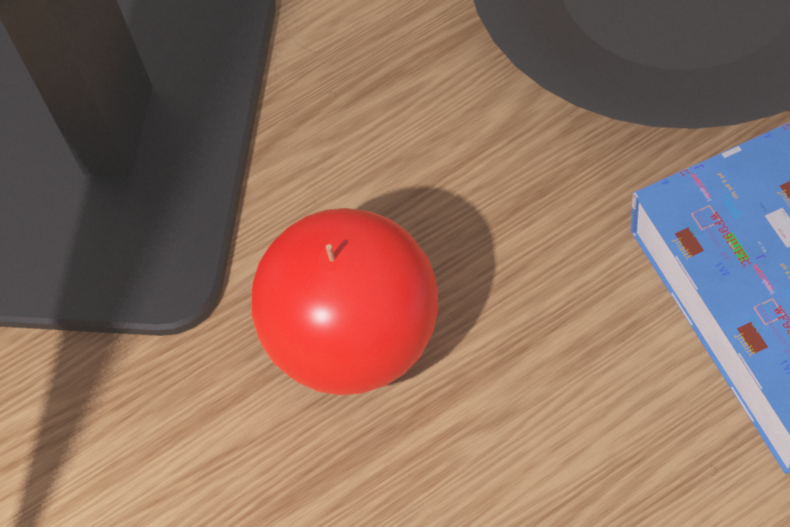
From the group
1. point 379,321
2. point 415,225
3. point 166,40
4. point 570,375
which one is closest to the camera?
point 379,321

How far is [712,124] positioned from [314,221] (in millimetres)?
200

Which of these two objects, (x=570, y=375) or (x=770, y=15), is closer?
(x=570, y=375)

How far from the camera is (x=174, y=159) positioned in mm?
743

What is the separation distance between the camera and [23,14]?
2.077 ft

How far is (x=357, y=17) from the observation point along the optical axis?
2.584 ft

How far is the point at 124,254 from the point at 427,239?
0.146m

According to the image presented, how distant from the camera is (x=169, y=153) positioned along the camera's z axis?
2.445ft

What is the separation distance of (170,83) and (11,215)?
10.5 centimetres

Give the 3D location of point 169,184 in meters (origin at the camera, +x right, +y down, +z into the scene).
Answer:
(-0.111, -0.039, 0.736)

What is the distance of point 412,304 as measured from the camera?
0.633 meters

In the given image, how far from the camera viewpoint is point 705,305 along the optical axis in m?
0.653

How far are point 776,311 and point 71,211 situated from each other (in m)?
0.340

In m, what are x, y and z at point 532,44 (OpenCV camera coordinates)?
(0.069, -0.110, 0.748)

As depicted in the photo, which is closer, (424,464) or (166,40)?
(424,464)

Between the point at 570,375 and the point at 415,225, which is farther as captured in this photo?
the point at 415,225

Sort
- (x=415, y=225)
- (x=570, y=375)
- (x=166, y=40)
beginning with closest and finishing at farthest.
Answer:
(x=570, y=375)
(x=415, y=225)
(x=166, y=40)

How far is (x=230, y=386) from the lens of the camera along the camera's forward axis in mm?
689

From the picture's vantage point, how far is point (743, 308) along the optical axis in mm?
642

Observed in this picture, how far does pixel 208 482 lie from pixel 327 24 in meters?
0.258

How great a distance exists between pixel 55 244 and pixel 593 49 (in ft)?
0.933

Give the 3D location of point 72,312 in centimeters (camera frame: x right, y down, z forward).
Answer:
(-15.3, 2.3, 70.6)

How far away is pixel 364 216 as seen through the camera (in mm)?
648
